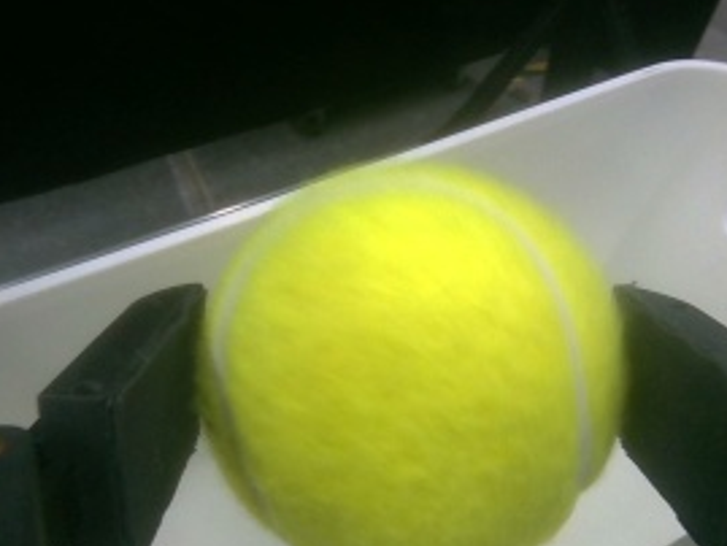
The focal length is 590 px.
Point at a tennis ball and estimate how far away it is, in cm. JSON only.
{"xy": [412, 368], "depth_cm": 7.3}
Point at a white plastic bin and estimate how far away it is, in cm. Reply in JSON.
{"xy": [639, 152], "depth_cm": 17.5}
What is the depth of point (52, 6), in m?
0.89
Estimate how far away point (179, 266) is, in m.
0.12
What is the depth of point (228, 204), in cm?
125.0
